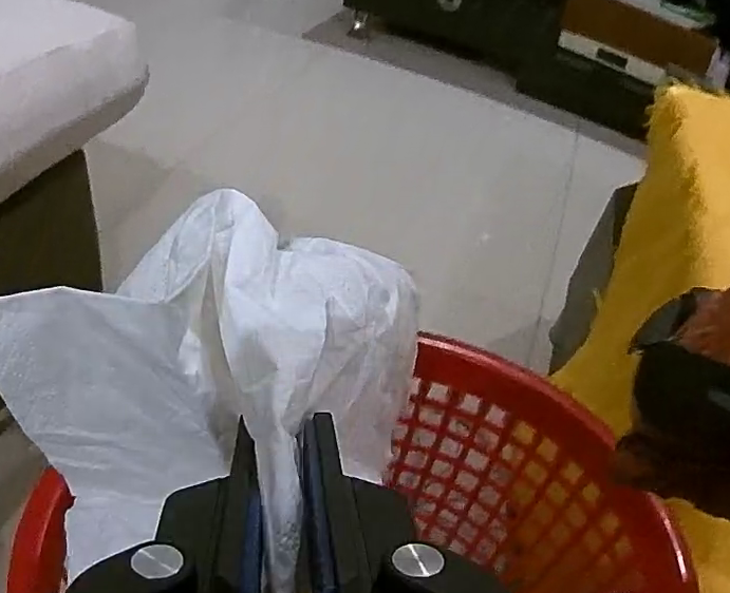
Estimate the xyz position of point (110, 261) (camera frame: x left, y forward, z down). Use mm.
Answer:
(339, 826, -47)

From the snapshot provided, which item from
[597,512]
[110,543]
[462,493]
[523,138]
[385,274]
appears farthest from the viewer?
[523,138]

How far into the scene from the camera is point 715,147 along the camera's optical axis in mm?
489

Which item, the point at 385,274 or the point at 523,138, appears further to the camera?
the point at 523,138

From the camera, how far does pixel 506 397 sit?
0.803 ft

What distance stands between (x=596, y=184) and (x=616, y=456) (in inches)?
45.39

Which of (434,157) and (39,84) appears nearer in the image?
(39,84)

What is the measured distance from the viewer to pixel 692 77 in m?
1.31

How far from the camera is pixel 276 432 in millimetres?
110

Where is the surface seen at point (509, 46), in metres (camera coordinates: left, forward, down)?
(-0.343, 1.394, -0.564)

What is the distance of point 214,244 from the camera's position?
138 mm

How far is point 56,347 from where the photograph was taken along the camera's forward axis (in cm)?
11.8

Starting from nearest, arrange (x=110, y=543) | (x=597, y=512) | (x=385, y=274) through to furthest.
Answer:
1. (x=110, y=543)
2. (x=385, y=274)
3. (x=597, y=512)

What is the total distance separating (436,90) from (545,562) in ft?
4.12

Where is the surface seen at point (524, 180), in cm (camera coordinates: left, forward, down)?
(-29.4, 115.7, -20.8)

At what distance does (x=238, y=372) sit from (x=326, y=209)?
884mm

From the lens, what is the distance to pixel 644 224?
493mm

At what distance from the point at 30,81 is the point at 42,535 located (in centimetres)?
29.2

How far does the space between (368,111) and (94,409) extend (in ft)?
3.90

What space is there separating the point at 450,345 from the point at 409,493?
0.07m

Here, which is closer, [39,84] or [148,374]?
[148,374]

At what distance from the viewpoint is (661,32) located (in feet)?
4.18

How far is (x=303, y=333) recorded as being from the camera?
12.6 cm
